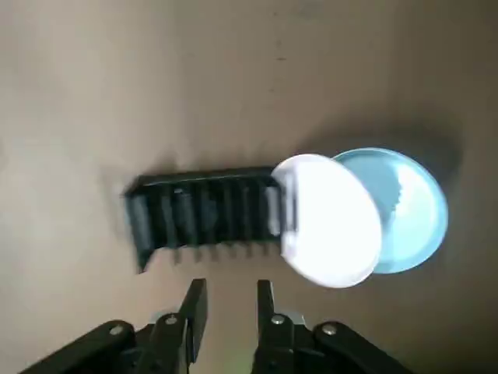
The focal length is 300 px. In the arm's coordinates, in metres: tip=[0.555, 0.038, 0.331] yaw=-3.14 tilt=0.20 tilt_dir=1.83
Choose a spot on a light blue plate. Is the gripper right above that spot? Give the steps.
Light blue plate: pixel (408, 198)
Going straight down, the gripper lands at: (233, 159)
Gap right in the image ≈ 0.258 m
Gap up in the image ≈ -0.053 m
Image right, in the arm's axes = (cos(yaw), sin(yaw)) = (cos(-3.14), sin(-3.14)) = (-1.000, -0.002)
Image up, in the arm's axes = (-sin(yaw), cos(yaw)) = (0.002, -1.000)
Move = gap right · image right + gap up · image up = 0.258 · (-1.000, -0.002) + (-0.053) · (0.002, -1.000) = (-0.258, 0.052) m
Target = tip + move = (0.555, 0.038) + (-0.258, 0.052) = (0.297, 0.090) m
Distance to move = √((-0.258)² + 0.052²) = 0.263 m
Lined up (within 0.02 m)? 0.263 ≥ 0.02, so no
